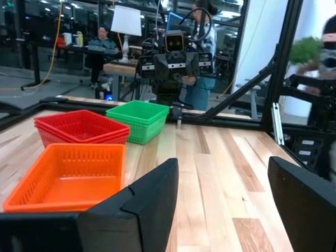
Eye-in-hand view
**Teleop check: in the wrist view, should I jog up or down to line up with the orange basket seen at 71,176, and how far? A rough figure will do.**
down: 6 inches

**What forward distance along the tool axis separates the fingertips from the orange basket seen at 71,176? A rough figure will do.**
9 inches

**Where's the orange basket seen at 71,176 relative to the claw, left or right?**
left

